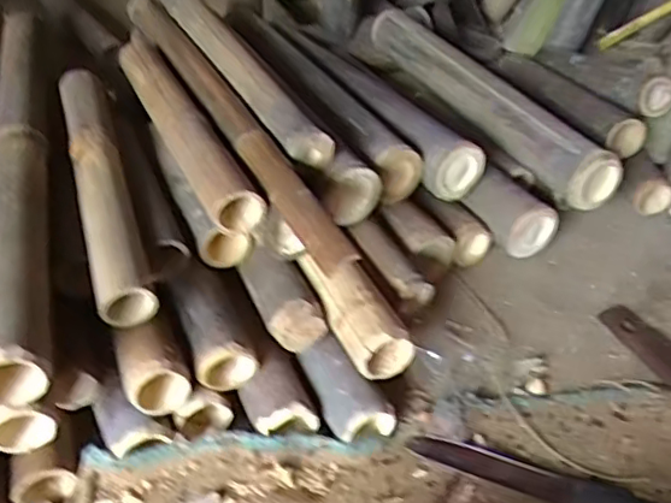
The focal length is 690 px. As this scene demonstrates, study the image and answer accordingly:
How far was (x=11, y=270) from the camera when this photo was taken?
57.1cm

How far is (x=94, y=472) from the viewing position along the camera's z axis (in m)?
0.616

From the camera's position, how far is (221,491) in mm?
621

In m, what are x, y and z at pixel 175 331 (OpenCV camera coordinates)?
(-0.153, 0.077, 0.659)

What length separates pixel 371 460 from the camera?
0.641m

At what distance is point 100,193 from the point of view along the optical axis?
67.8 cm

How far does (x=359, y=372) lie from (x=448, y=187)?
293 mm

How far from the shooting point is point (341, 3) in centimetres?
120.6

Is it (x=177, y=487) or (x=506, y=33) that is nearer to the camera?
(x=177, y=487)

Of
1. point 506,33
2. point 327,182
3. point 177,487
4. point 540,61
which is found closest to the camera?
point 177,487

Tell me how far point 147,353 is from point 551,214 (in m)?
0.509

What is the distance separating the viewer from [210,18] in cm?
92.1

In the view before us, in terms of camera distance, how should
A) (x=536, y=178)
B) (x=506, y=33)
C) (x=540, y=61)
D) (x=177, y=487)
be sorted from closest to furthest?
1. (x=177, y=487)
2. (x=536, y=178)
3. (x=540, y=61)
4. (x=506, y=33)

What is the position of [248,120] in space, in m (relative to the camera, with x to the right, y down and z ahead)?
(-0.095, -0.143, 0.752)

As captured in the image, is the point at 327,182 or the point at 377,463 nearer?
the point at 377,463

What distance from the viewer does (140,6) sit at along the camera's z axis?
1022 millimetres

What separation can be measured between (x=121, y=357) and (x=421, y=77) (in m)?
0.687

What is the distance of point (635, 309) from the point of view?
81.2cm

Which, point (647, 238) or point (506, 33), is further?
point (506, 33)

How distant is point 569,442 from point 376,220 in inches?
12.71

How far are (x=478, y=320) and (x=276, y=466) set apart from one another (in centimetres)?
29.9

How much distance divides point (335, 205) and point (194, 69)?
255 mm

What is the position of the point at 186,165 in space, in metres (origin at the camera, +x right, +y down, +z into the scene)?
(-0.155, -0.090, 0.717)
